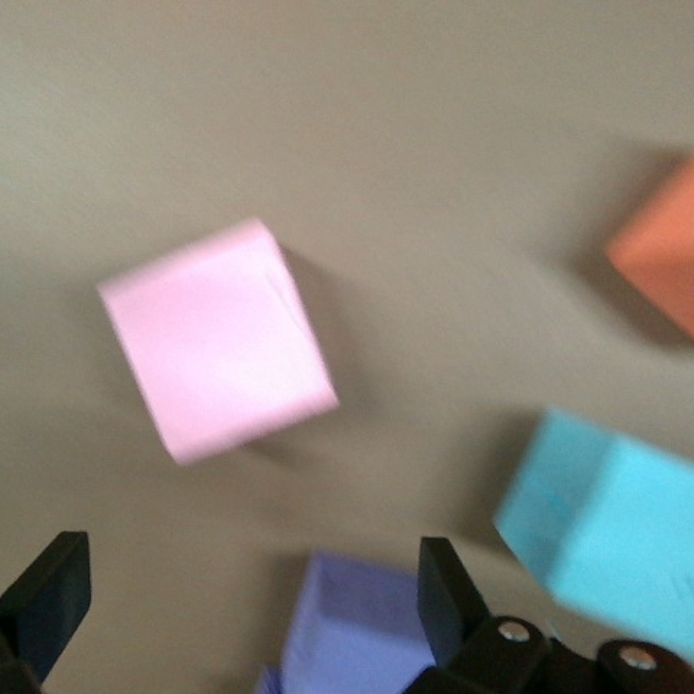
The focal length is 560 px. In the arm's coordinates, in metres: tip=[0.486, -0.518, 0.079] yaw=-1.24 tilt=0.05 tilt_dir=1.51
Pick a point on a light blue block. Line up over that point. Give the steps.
Light blue block: pixel (631, 531)
Where the gripper would land: (277, 479)
Offset right in the picture ≈ 0.122 m
Offset up in the picture ≈ -0.002 m
Picture right, in the arm's axes = (cos(yaw), sin(yaw)) = (cos(-1.24), sin(-1.24)) = (0.325, -0.946)
Picture up, in the arm's axes = (-sin(yaw), cos(yaw)) = (0.946, 0.325)
Move = offset right × picture right + offset up × picture up = 0.122 × (0.325, -0.946) + (-0.002) × (0.946, 0.325) = (0.038, -0.116) m
Goal = tip + move = (0.486, -0.518) + (0.038, -0.116) = (0.524, -0.634) m
Distance to move = √(0.038² + (-0.116)²) = 0.122 m
Lined up before the move (within 0.02 m)? 0.122 ≥ 0.02, so no
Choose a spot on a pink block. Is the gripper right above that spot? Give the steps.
Pink block: pixel (217, 340)
Where the gripper would land: (277, 479)
Offset right in the picture ≈ -0.015 m
Offset up in the picture ≈ 0.065 m
Picture right, in the arm's axes = (cos(yaw), sin(yaw)) = (cos(-1.24), sin(-1.24)) = (0.325, -0.946)
Picture up, in the arm's axes = (-sin(yaw), cos(yaw)) = (0.946, 0.325)
Move = offset right × picture right + offset up × picture up = -0.015 × (0.325, -0.946) + 0.065 × (0.946, 0.325) = (0.057, 0.035) m
Goal = tip + move = (0.486, -0.518) + (0.057, 0.035) = (0.543, -0.483) m
Distance to move = √(0.057² + 0.035²) = 0.067 m
Lined up (within 0.02 m)? 0.067 ≥ 0.02, so no
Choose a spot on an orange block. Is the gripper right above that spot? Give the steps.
Orange block: pixel (683, 249)
Where the gripper would land: (277, 479)
Offset right in the picture ≈ 0.145 m
Offset up in the picture ≈ 0.092 m
Picture right, in the arm's axes = (cos(yaw), sin(yaw)) = (cos(-1.24), sin(-1.24)) = (0.325, -0.946)
Picture up, in the arm's axes = (-sin(yaw), cos(yaw)) = (0.946, 0.325)
Move = offset right × picture right + offset up × picture up = 0.145 × (0.325, -0.946) + 0.092 × (0.946, 0.325) = (0.134, -0.107) m
Goal = tip + move = (0.486, -0.518) + (0.134, -0.107) = (0.620, -0.625) m
Distance to move = √(0.134² + (-0.107)²) = 0.171 m
Lined up (within 0.02 m)? 0.171 ≥ 0.02, so no
